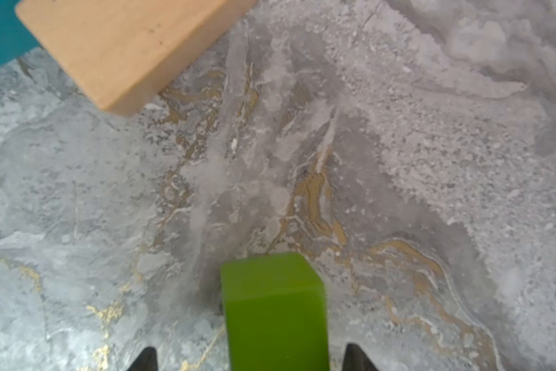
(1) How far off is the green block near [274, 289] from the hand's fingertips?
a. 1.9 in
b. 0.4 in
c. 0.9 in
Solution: c
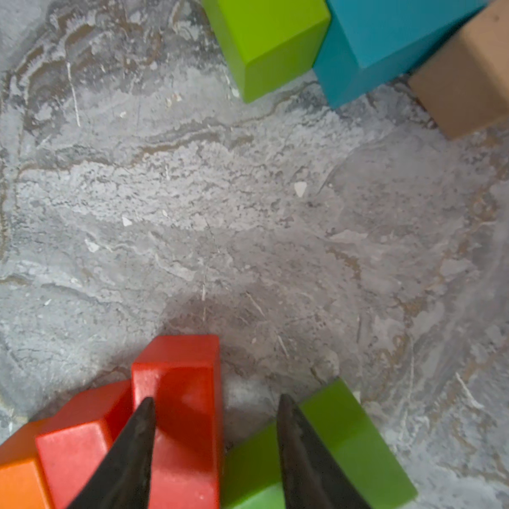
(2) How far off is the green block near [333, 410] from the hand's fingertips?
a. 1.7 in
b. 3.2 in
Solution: a
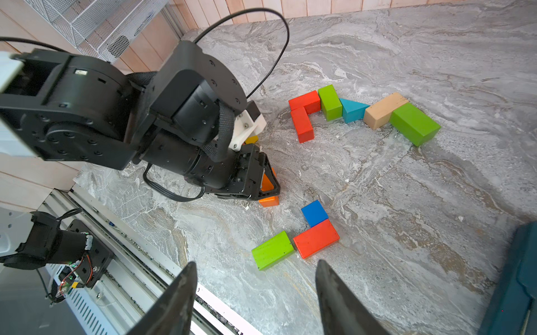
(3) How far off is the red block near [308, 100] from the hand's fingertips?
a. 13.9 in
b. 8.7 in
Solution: a
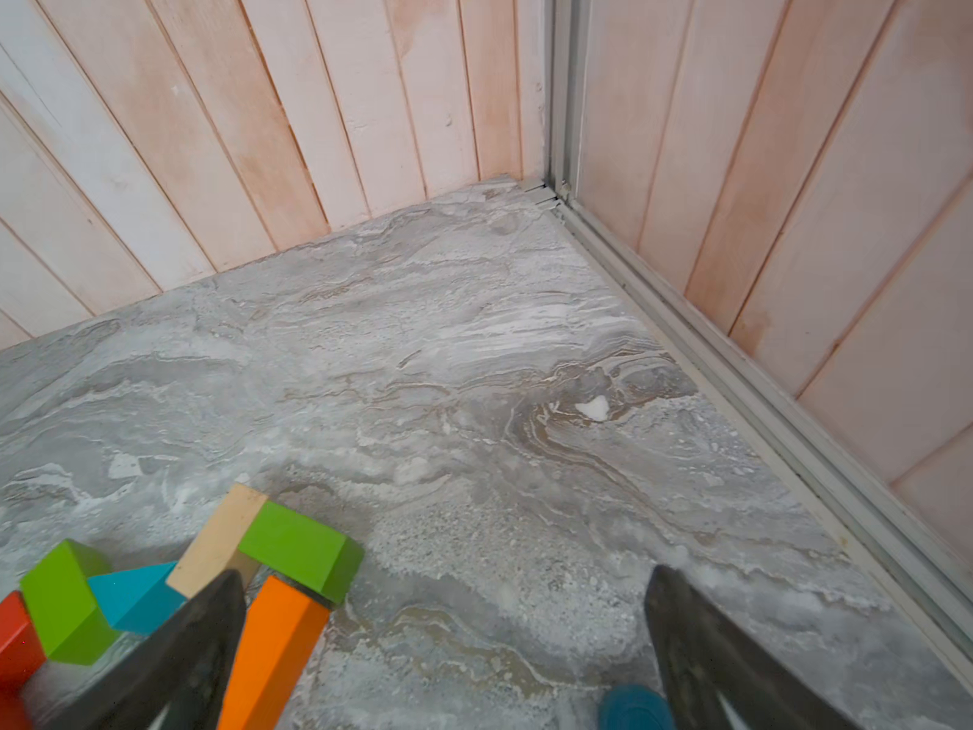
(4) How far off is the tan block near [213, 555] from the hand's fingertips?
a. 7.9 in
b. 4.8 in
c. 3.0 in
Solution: a
